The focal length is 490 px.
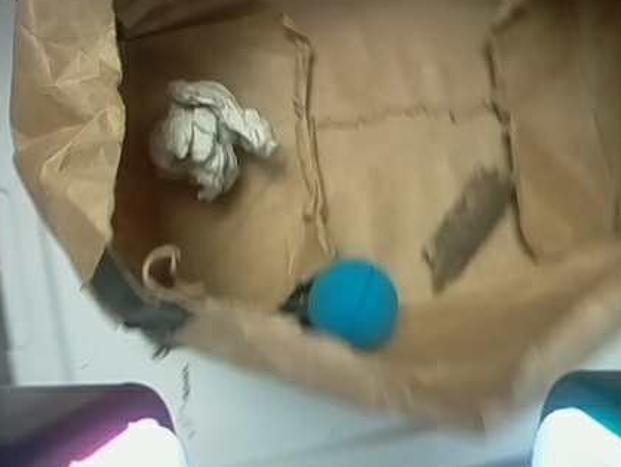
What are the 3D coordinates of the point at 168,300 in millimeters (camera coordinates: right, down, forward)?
(-37, 17, 127)

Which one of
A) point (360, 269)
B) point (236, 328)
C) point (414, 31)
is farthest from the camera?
point (414, 31)

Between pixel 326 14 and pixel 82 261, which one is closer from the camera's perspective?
pixel 82 261

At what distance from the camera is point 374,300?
0.207m

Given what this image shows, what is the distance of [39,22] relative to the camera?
0.151 m

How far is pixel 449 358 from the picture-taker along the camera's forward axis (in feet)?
0.650

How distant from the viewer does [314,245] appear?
240 mm

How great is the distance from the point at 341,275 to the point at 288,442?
0.098 m

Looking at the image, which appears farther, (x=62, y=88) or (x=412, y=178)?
(x=412, y=178)

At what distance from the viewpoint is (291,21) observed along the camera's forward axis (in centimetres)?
24.6

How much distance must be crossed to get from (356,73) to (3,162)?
0.643 ft

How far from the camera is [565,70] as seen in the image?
0.256m

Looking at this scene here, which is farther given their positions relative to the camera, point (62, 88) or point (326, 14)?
point (326, 14)

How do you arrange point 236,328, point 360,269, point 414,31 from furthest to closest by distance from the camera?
point 414,31, point 360,269, point 236,328

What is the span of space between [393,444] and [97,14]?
22.8 centimetres

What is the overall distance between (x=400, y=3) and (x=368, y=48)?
0.031 metres

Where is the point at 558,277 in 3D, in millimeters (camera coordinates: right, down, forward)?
(127, 23, 241)

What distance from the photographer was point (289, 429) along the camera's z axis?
0.816 feet

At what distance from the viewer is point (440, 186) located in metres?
0.258

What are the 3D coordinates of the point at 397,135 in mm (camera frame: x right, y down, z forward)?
(47, -53, 261)

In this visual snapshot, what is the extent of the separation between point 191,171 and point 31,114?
73mm

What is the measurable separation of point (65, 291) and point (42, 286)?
1.3 cm

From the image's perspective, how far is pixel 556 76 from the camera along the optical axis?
256 mm
